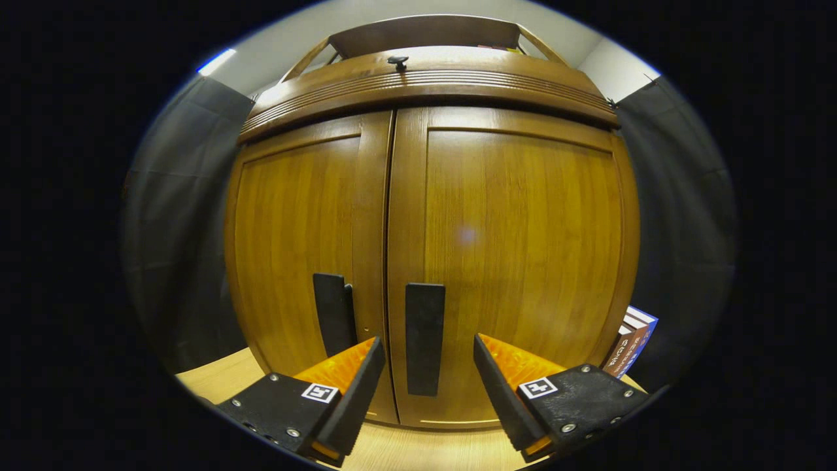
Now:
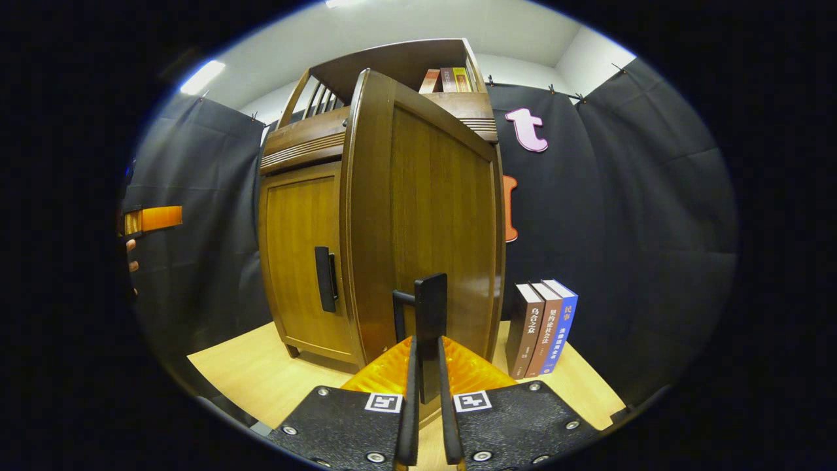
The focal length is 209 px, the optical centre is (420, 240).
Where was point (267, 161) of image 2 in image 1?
[249, 125]
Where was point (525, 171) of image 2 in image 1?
hidden
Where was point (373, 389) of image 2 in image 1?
on the gripper
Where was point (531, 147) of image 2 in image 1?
hidden
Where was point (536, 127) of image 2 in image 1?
hidden
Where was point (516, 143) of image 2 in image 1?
hidden
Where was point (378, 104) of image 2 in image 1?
moved
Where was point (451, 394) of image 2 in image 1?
on the gripper
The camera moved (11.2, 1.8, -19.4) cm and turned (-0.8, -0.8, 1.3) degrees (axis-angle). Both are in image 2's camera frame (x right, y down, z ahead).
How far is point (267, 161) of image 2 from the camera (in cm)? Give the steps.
Same point in image 1: (249, 125)
Lens distortion: too large to triangulate
Estimated depth ≈ 39.5 cm
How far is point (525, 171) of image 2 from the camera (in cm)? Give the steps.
Same point in image 1: hidden, so can't triangulate
Estimated depth ≈ 78.0 cm
